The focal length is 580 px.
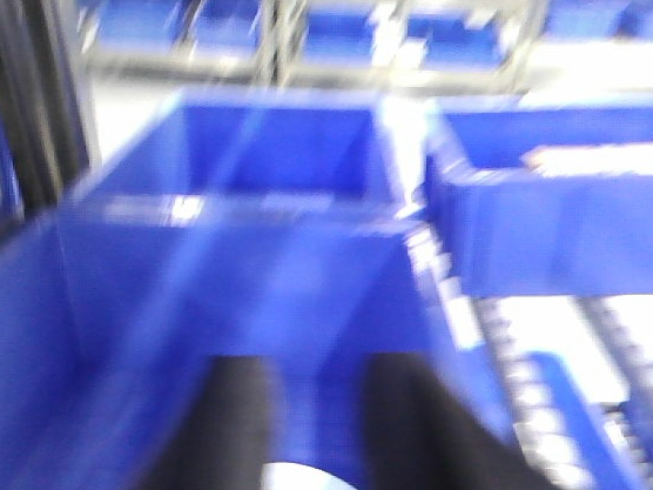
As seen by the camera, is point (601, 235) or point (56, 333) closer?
point (56, 333)

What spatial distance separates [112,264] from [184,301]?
0.076 m

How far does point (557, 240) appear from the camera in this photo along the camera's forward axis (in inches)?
28.04

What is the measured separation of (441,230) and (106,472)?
1.536 ft

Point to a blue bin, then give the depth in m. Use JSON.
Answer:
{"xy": [230, 274], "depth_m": 0.552}

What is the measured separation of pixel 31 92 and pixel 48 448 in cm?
46.7

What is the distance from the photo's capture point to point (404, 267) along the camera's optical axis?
51.9cm

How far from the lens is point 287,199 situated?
98.2 centimetres

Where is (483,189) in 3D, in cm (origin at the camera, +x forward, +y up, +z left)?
(67.0, 6.3, -17.9)

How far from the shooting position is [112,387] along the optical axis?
1.870 feet

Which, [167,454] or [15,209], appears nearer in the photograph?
[167,454]

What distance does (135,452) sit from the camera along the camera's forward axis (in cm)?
50.1

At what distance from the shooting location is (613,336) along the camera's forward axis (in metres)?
0.699

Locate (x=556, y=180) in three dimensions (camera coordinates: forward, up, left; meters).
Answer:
(0.665, 0.073, -0.259)

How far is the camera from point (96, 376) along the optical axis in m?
0.581

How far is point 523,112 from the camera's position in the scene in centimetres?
87.7

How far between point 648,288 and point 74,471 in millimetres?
690

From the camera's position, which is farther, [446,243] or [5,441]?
[446,243]
